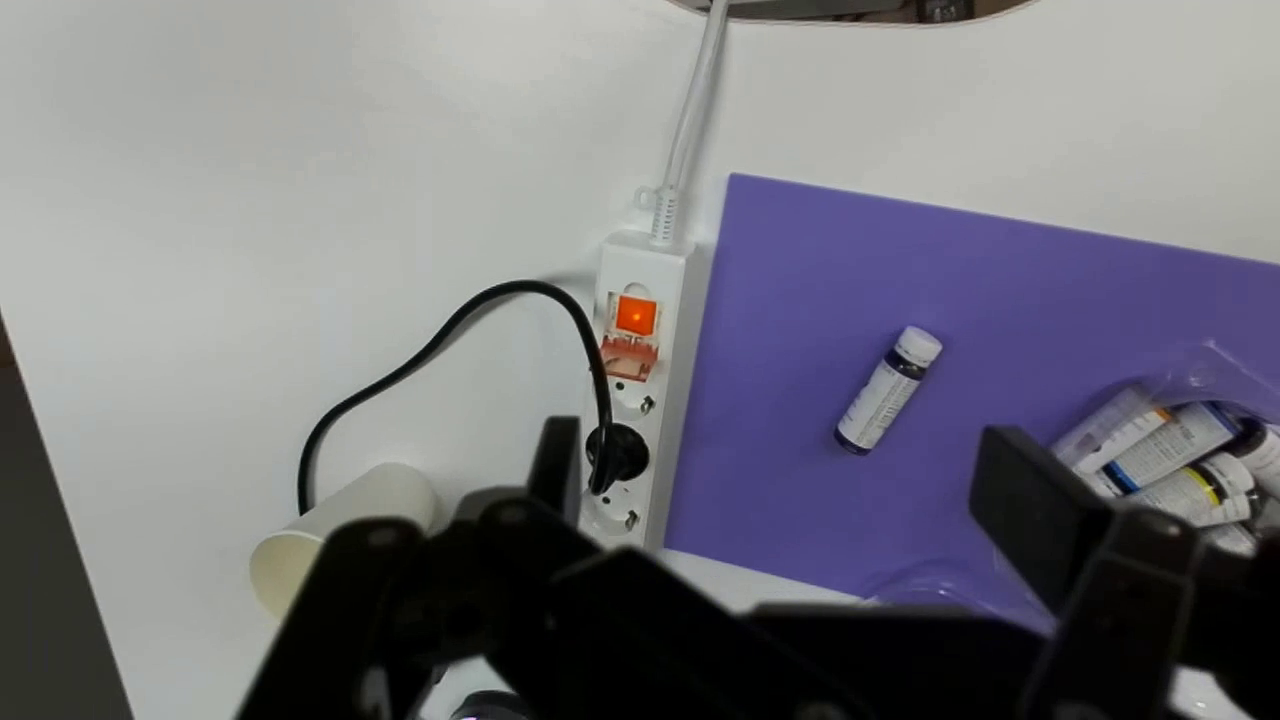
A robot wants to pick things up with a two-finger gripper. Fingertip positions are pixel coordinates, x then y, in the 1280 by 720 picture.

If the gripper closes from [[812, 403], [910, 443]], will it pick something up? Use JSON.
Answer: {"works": true}

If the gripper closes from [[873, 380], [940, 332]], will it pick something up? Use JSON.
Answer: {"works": false, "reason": "finger_hits_object"}

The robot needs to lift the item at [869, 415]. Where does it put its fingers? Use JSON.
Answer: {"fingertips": [[849, 372], [918, 406]]}

